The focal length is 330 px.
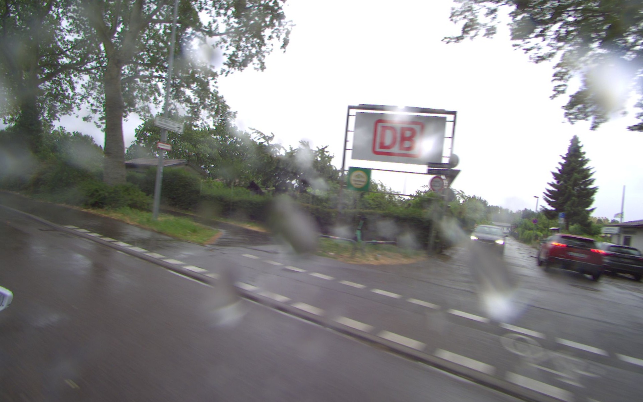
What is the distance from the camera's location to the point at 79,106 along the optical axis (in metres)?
24.4

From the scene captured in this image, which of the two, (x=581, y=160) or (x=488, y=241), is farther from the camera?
(x=581, y=160)

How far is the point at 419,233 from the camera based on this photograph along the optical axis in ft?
42.4

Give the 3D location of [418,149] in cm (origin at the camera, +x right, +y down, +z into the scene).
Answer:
(405, -245, 1403)

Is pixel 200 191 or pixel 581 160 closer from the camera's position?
pixel 200 191

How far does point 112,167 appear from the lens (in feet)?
47.9

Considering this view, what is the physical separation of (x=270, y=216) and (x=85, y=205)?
773 centimetres

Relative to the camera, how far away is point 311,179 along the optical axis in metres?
28.4

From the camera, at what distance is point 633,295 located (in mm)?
9154

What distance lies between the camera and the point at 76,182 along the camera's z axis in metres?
15.7

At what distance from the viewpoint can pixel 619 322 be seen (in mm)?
5598

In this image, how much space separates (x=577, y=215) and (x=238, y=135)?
61.2m

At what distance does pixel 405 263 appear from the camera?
909cm

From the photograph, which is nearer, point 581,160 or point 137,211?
point 137,211

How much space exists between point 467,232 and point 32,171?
1100 inches

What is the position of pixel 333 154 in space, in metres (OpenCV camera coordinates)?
(1.01, -5.30, 32.65)

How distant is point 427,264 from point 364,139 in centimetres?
679

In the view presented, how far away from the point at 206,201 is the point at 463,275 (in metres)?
14.7

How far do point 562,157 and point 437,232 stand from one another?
2759 cm

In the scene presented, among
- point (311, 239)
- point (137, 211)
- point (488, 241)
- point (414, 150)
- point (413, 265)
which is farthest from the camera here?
point (488, 241)

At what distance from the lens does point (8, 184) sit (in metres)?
17.8

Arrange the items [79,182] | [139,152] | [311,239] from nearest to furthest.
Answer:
[311,239] < [79,182] < [139,152]

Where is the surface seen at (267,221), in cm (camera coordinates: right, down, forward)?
(-277, 57, 1653)
